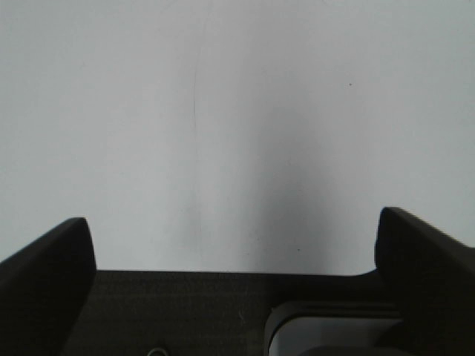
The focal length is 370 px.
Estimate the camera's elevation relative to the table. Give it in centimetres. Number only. 31.3
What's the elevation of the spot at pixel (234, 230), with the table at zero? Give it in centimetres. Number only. 0.0
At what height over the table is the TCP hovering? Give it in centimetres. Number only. 19.0
